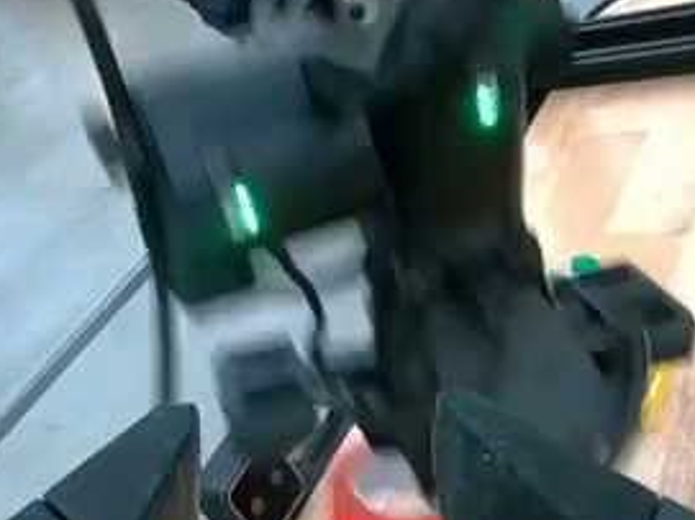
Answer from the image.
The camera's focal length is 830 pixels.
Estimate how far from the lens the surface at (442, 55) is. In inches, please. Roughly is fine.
9 inches.

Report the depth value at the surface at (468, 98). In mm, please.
253 millimeters.

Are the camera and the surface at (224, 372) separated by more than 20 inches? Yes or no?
No.

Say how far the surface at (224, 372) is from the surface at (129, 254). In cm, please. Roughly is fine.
262 centimeters.

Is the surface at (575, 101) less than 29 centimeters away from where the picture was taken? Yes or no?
No.

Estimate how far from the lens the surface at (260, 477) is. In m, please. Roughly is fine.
0.41 meters.

